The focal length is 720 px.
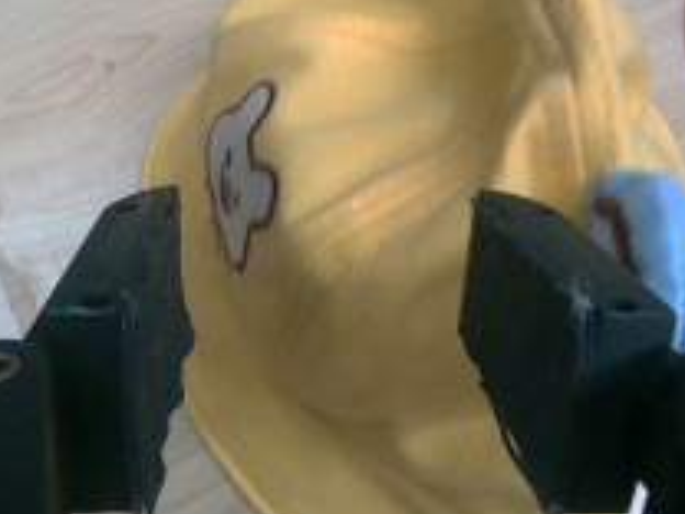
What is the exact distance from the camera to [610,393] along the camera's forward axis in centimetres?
7.9

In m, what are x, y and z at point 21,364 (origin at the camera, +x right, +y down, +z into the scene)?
(-0.032, 0.011, 0.069)

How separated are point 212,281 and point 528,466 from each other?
6.38 inches

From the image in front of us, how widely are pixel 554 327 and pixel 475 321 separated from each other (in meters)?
0.022

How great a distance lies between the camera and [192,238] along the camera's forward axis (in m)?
0.242

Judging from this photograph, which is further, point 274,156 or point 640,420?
point 274,156

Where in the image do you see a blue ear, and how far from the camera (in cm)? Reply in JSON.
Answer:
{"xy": [663, 252], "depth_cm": 10.3}

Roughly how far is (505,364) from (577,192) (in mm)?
49

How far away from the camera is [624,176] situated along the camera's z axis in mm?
122

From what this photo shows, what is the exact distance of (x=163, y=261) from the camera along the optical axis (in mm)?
92

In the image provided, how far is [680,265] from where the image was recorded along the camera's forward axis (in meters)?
0.101

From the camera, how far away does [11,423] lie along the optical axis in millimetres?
61

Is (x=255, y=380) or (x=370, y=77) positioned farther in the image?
(x=255, y=380)

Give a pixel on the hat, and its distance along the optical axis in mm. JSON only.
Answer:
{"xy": [419, 41], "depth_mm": 169}

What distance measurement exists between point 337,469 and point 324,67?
116 millimetres

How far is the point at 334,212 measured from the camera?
14.9 centimetres

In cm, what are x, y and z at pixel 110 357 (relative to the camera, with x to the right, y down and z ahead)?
(-2.5, 1.1, 7.4)

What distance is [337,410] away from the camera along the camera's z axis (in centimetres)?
17.8

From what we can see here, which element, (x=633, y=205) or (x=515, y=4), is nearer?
(x=633, y=205)
